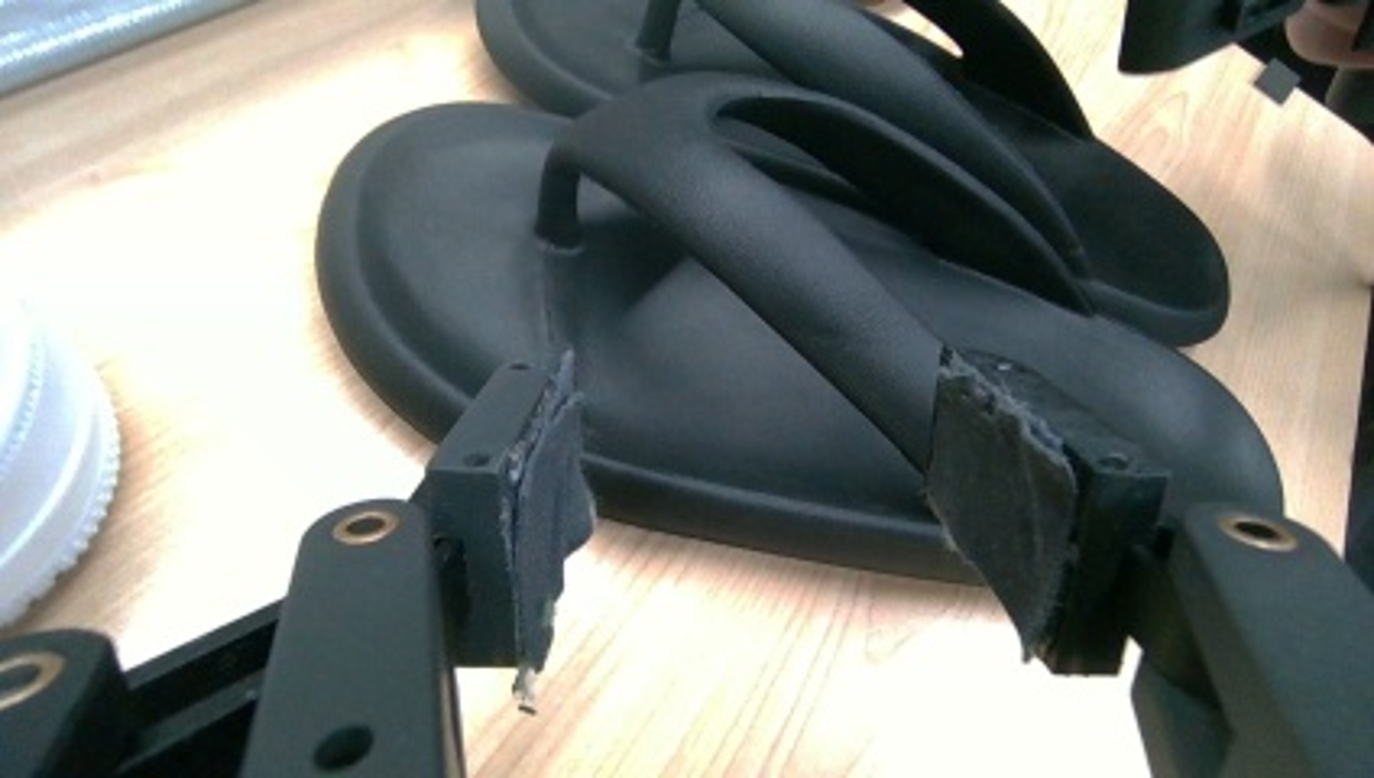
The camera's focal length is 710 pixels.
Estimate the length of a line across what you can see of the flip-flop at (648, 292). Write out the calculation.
Actual size ≈ 26.1 cm
Edges: (319, 230), (1239, 405)
Apparent size = √((1239 − 319)² + (405 − 230)²) = 936 px
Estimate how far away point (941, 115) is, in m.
0.202
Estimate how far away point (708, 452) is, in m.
0.169
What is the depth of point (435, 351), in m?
0.160
